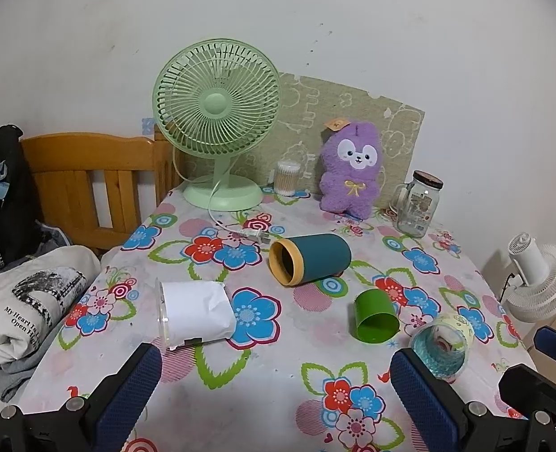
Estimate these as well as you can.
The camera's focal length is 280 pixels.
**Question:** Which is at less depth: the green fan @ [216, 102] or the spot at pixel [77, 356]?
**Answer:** The spot at pixel [77, 356].

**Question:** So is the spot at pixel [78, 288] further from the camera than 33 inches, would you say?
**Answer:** No.

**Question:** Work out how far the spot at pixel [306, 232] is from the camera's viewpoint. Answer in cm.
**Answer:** 51.4 centimeters.

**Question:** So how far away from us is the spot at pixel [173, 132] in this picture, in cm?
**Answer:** 43.6 centimeters.

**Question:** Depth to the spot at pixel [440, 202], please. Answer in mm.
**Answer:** 691 millimeters.

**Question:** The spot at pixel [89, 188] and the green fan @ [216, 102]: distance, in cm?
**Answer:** 54.3 centimeters.

